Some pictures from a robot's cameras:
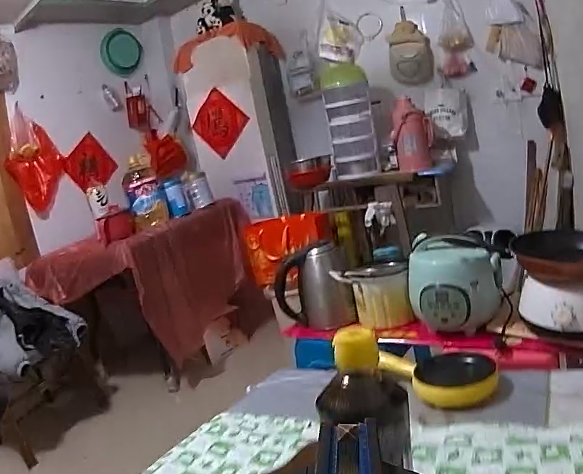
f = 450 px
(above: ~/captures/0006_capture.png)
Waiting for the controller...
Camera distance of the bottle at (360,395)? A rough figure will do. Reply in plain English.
Close to 0.3 meters.
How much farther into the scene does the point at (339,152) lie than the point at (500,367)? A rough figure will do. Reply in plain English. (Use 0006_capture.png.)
The point at (339,152) is farther by 1.5 meters.
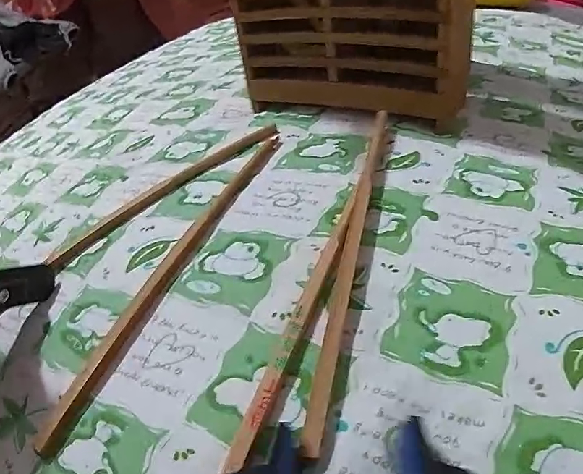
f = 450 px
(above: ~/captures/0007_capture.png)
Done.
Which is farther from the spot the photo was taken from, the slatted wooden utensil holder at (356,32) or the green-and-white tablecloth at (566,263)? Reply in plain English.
It would be the slatted wooden utensil holder.
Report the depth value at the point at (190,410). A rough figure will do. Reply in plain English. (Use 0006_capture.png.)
It's roughly 1.8 meters from the lens.
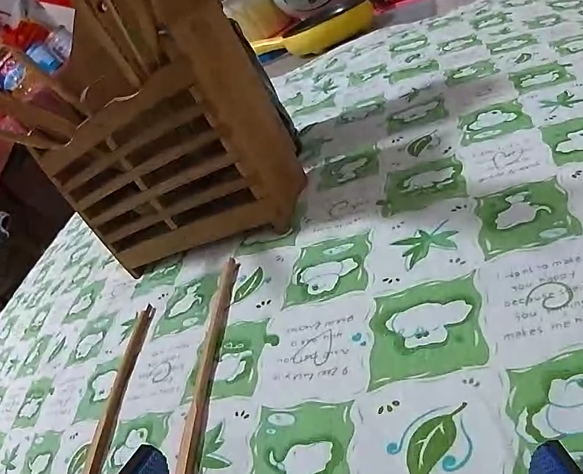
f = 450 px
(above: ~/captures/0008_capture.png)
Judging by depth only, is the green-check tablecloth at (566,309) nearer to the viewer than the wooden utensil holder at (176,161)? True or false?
true
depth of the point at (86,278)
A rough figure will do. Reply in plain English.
About 0.4 meters.
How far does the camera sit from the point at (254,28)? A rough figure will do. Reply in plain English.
Somewhere near 1.0 meters.
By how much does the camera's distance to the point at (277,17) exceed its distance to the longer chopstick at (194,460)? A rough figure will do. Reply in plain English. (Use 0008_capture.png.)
Approximately 0.8 meters.
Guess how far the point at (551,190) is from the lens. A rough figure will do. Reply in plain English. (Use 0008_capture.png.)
Close to 0.2 meters.
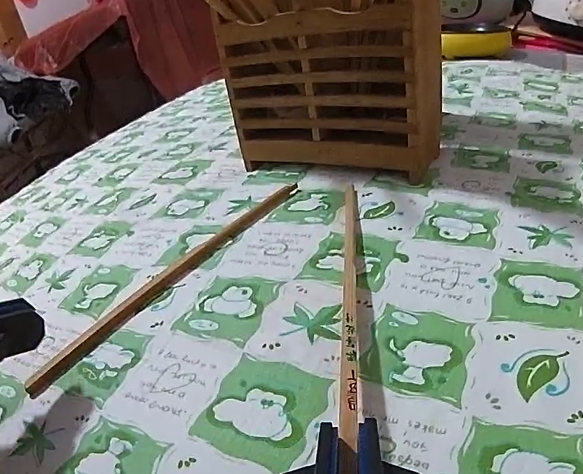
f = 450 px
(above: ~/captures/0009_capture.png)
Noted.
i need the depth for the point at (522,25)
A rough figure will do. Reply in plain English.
Looks like 0.8 meters.
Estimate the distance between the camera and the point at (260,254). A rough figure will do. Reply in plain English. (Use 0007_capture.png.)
The camera is 0.2 meters from the point at (260,254).
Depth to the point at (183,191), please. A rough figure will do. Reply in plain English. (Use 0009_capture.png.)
0.3 meters, roughly.
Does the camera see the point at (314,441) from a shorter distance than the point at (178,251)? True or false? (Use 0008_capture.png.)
true
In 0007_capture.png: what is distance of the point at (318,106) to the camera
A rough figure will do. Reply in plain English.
I'd say 0.3 meters.
